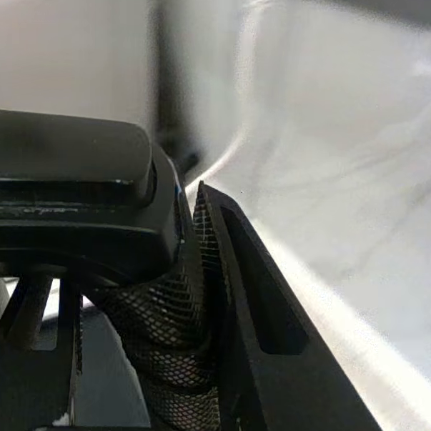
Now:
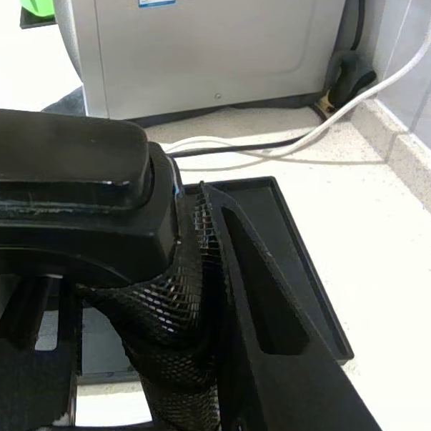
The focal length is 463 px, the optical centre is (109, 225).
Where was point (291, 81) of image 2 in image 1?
hidden
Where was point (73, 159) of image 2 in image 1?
on the gripper
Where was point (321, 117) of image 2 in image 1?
hidden
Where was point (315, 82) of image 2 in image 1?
hidden
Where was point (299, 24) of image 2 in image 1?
[112, 109]
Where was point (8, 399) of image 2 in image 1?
on the gripper
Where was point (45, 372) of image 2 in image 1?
on the gripper
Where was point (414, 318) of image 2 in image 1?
out of view
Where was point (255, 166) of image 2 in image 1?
hidden
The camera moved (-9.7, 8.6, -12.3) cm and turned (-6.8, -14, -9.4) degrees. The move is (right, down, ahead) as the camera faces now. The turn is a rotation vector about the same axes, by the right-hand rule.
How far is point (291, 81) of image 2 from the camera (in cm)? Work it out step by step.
In image 1: hidden, so can't triangulate
Depth ≈ 64.4 cm
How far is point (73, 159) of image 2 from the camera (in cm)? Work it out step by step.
In image 1: it moves with the camera, so can't triangulate
Depth ≈ 8.8 cm
